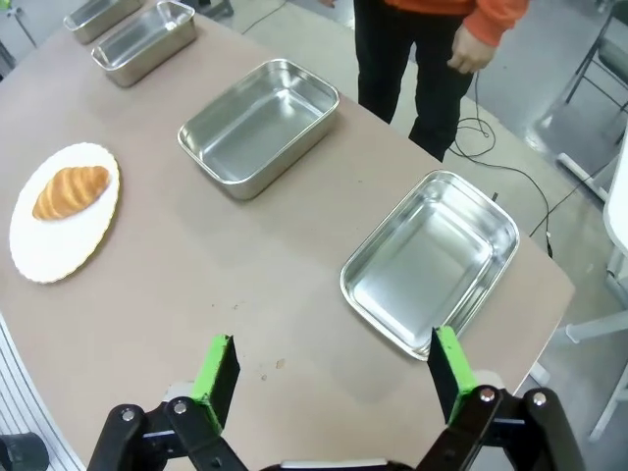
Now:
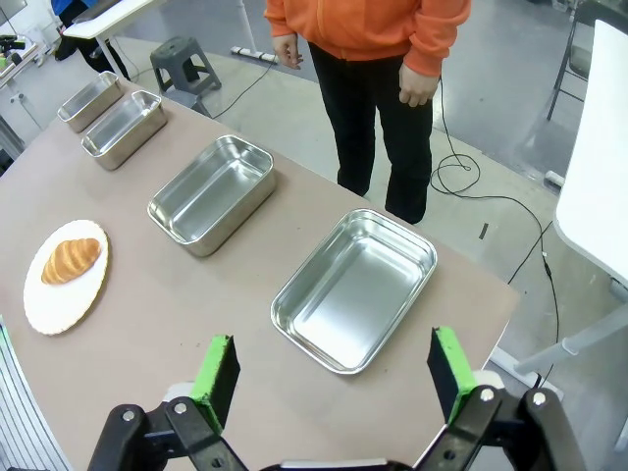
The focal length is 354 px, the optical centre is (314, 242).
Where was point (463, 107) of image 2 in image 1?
[485, 72]
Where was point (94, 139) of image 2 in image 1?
[106, 51]
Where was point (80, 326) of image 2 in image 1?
[81, 273]
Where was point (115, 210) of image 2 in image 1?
[128, 134]
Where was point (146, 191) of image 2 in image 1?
[171, 115]
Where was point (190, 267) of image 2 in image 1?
[226, 212]
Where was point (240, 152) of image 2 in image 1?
[292, 80]
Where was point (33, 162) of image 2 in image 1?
[30, 76]
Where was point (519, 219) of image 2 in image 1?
[528, 194]
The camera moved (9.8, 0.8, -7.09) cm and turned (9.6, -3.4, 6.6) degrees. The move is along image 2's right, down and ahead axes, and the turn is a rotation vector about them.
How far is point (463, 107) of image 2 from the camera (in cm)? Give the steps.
Match in image 1: (485, 72)
Lens distortion: too large to triangulate
Estimated depth ≈ 184.9 cm
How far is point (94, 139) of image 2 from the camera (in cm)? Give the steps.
Match in image 1: (106, 51)
Lens distortion: too large to triangulate
Estimated depth ≈ 65.6 cm
